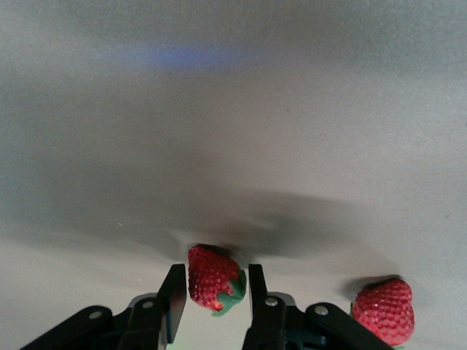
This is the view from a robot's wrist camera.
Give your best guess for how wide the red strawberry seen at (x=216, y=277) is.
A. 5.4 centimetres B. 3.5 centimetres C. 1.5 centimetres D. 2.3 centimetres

B

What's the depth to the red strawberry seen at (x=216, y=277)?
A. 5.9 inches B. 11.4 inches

A

